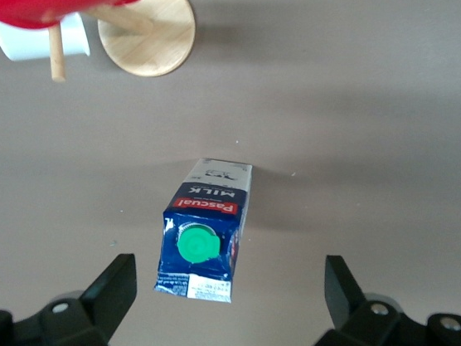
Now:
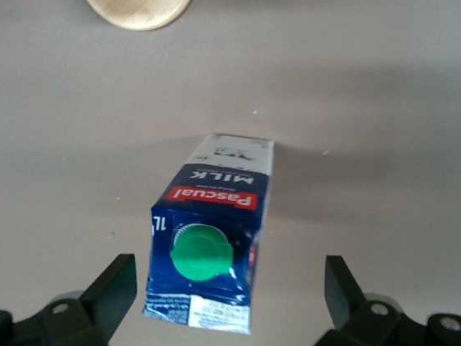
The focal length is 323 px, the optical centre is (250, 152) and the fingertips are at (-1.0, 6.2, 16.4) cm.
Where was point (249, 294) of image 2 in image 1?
[231, 274]
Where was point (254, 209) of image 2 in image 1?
[235, 214]
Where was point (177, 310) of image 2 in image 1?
[179, 286]
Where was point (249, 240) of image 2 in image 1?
[232, 234]
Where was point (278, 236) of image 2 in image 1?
[255, 244]
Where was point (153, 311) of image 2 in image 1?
[162, 287]
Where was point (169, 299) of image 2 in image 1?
[174, 277]
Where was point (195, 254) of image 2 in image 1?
[194, 244]
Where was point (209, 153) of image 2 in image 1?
[201, 174]
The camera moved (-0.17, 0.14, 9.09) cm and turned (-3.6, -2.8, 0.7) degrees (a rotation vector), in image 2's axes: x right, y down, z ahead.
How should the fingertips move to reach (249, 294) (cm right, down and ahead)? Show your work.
In image 1: (231, 274)
Lens distortion: small
Without the rotation = (231, 274) rotated by (3.6, 2.8, -0.7) degrees = (248, 251)
Shift in y = 251 - 294 = -43 px
Pixels from centre = 251 - 152 = 99 px
Depth = (focal length * move down - pixels from centre * move ahead) / shift = (323 * 0.14 - 99 * 9.09) / (-43) = (45.22 - 899.91) / (-43) = -854.69 / (-43) = 19.9 cm
Right of the camera = (x - centre x) * depth / focal length = (249 - 250) * 19.9 / 323 = -0.1 cm
Down from the camera = (y - centre y) * depth / focal length = (294 - 152) * 19.9 / 323 = 8.7 cm
From the fingertips = (right, down, depth) - fingertips = (-0.1, 8.7, 19.9) - (-1.0, 6.2, 16.4) = (0.9, 2.5, 3.5) cm
If I closed now, would that point be between the fingertips? no
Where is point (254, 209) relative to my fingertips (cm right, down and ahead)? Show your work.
In image 1: (235, 214)
Lens distortion: small
Without the rotation = (235, 214) rotated by (3.6, 2.8, -0.7) degrees = (251, 193)
Shift in y = 193 - 209 = -16 px
Pixels from centre = 193 - 152 = 41 px
Depth = (focal length * move down - pixels from centre * move ahead) / shift = (323 * 0.14 - 41 * 9.09) / (-16) = (45.22 - 372.69) / (-16) = -327.47 / (-16) = 20.5 cm
Right of the camera = (x - centre x) * depth / focal length = (254 - 250) * 20.5 / 323 = 0.3 cm
Down from the camera = (y - centre y) * depth / focal length = (209 - 152) * 20.5 / 323 = 3.6 cm
From the fingertips = (right, down, depth) - fingertips = (0.3, 3.6, 20.5) - (-1.0, 6.2, 16.4) = (1.3, -2.6, 4.1) cm
If I closed now, would that point be between the fingertips? no
